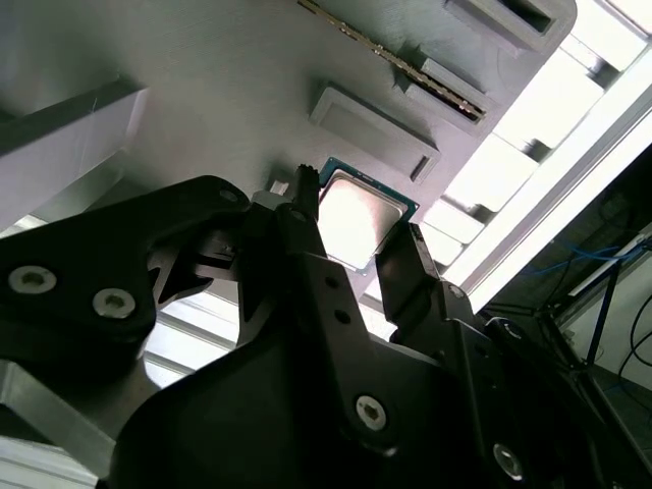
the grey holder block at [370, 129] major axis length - 2.3 inches.
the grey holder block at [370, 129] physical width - 0.7 inches.
